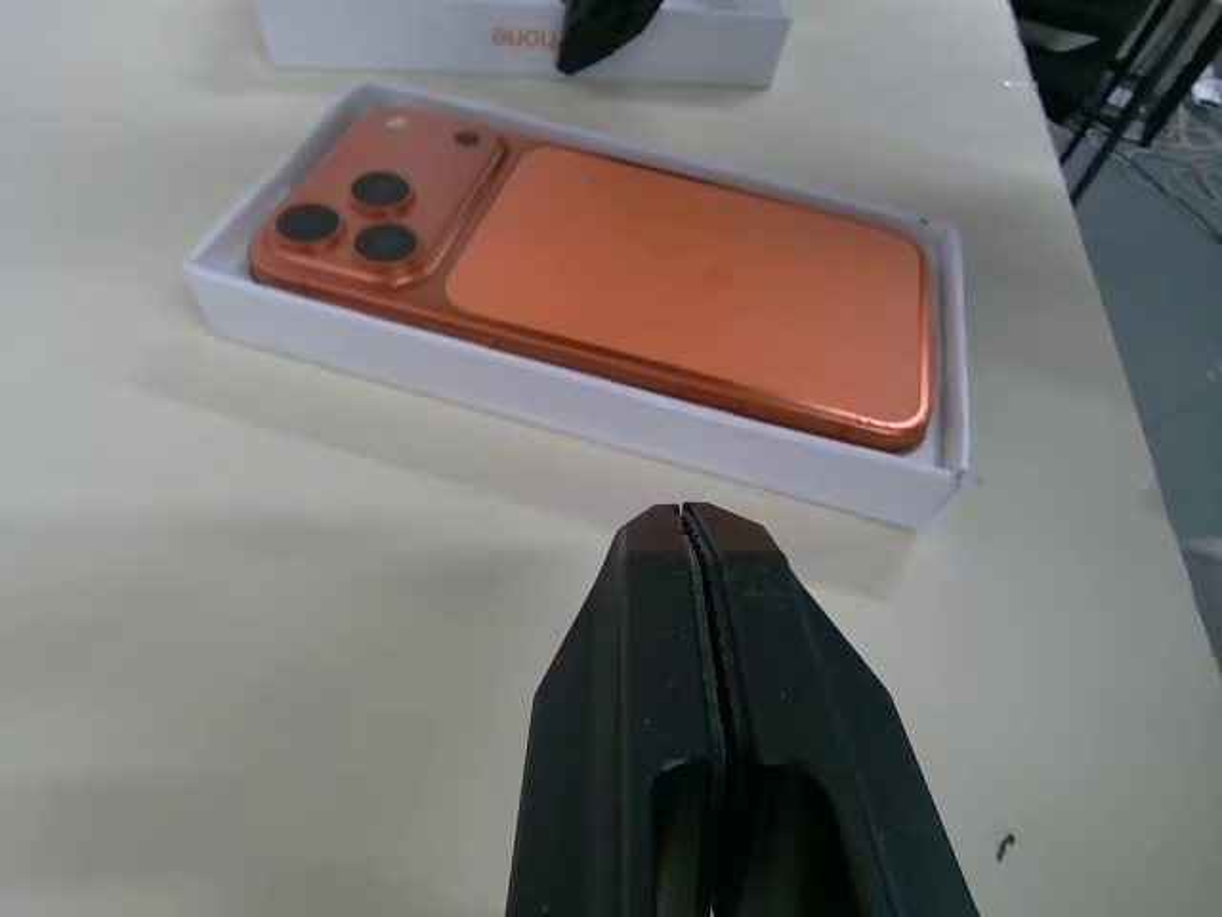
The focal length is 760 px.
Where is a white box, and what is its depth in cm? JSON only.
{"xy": [875, 486], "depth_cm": 15.2}
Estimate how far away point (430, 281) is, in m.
0.157
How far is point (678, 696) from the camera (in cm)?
6.1
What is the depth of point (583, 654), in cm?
6.9
